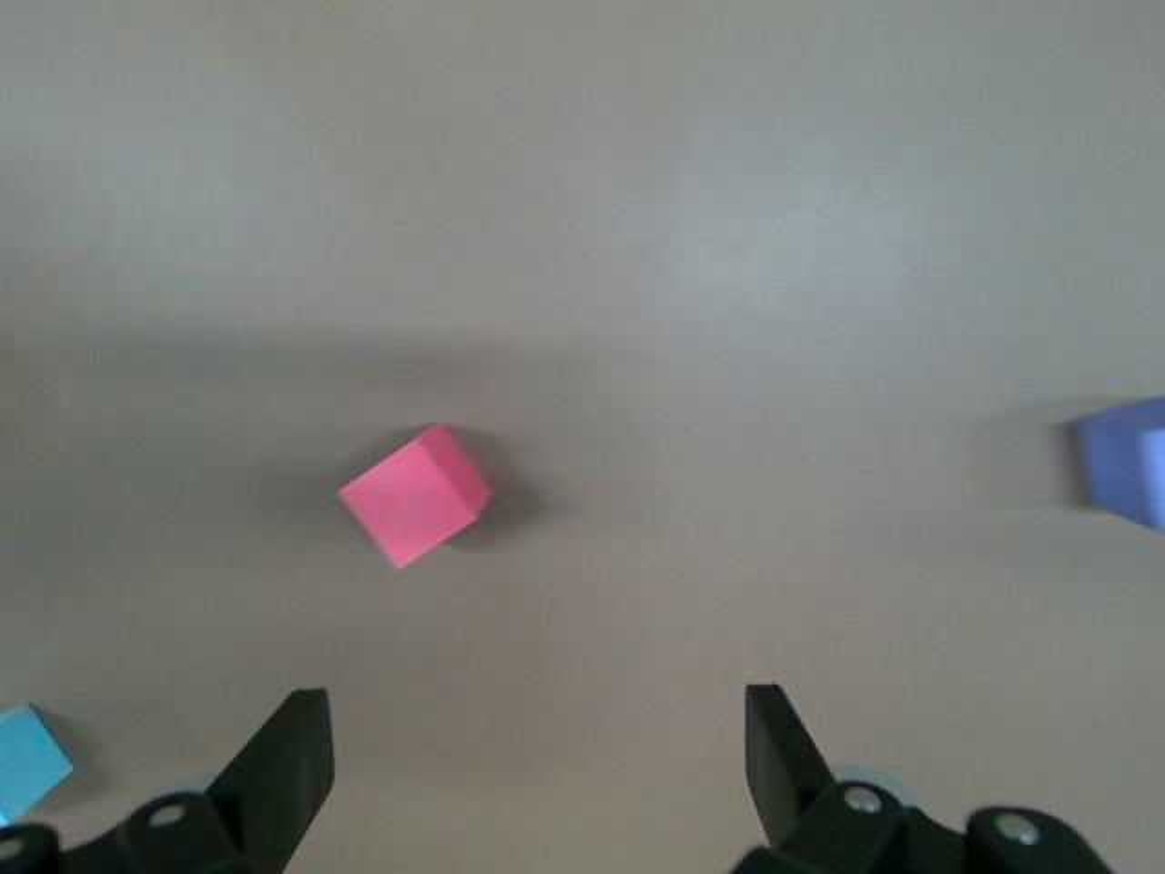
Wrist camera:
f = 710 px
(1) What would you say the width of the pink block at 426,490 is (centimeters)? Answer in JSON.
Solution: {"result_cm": 7.8}
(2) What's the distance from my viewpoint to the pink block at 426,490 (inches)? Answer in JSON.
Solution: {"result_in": 16.2}
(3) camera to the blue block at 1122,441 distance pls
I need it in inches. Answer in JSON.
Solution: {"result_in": 16.2}
